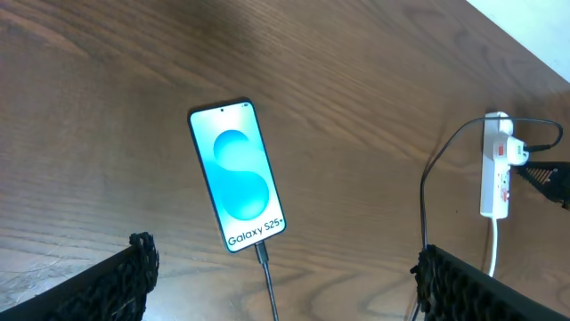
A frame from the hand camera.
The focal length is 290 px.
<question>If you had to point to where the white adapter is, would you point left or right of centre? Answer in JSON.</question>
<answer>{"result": "right"}</answer>
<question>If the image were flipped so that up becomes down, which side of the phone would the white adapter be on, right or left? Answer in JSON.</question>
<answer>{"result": "right"}</answer>
